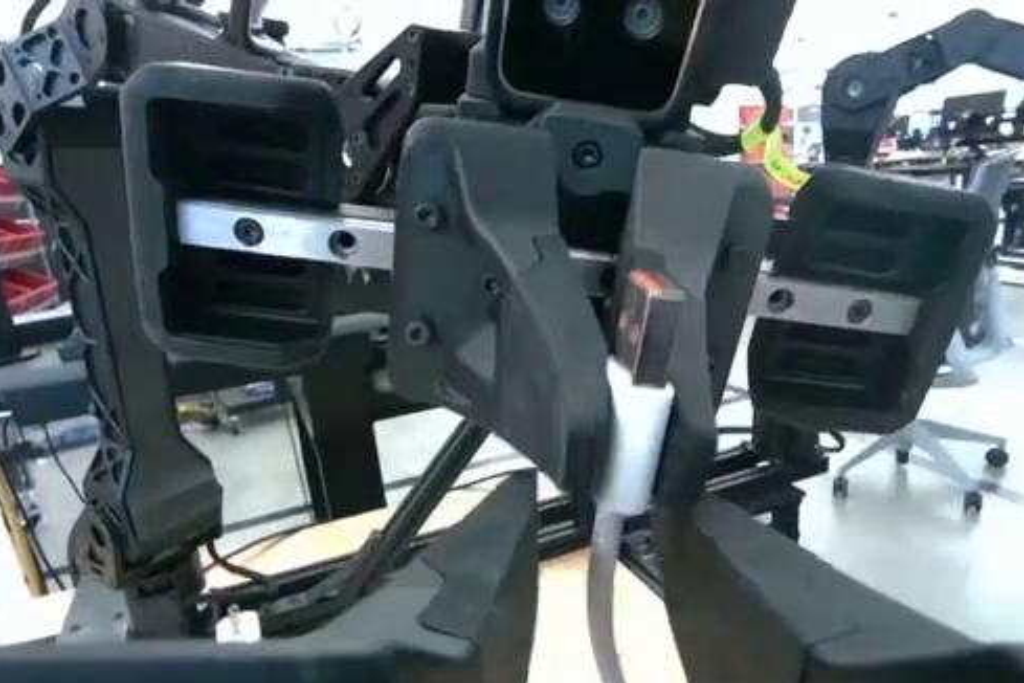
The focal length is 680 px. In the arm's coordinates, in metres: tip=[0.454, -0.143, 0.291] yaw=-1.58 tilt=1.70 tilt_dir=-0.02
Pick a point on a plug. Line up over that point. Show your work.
Plug: pixel (641, 378)
Going straight down, the gripper lands at: (598, 502)
Offset right in the image: about 0.007 m
Offset up in the image: about -0.007 m (measured parallel to the ground, though from here the point appears above the landing spot)
Image right, in the arm's axes = (cos(yaw), sin(yaw)) = (cos(-1.58), sin(-1.58)) = (-0.009, -1.000)
Image up, in the arm's axes = (-sin(yaw), cos(yaw)) = (1.000, -0.009)
Move = offset right * image right + offset up * image up = 0.007 * (-0.009, -1.000) + (-0.007) * (1.000, -0.009) = (-0.007, -0.007) m
Target = tip + move = (0.454, -0.143) + (-0.007, -0.007) = (0.447, -0.150) m
Length of the move = sqrt((-0.007)^2 + (-0.007)^2) = 0.010 m
Already lined up (within 0.02 m)? 0.010 < 0.02, so yes
